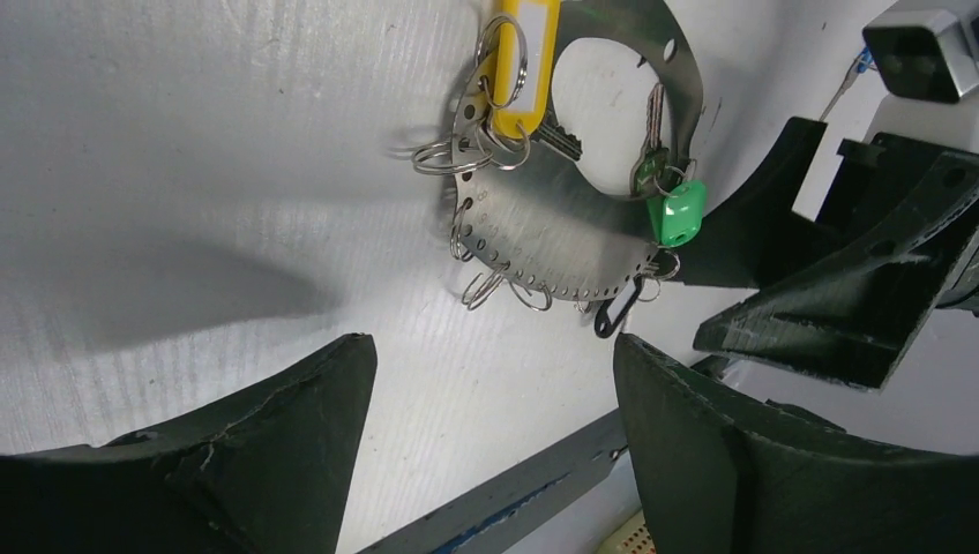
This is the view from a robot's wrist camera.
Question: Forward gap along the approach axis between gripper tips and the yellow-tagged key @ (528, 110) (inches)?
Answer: 2.6 inches

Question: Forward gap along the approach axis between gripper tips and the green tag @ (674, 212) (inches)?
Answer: 4.2 inches

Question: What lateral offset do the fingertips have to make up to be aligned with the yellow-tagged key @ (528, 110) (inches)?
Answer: 0.4 inches right

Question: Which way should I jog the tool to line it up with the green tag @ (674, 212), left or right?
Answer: right

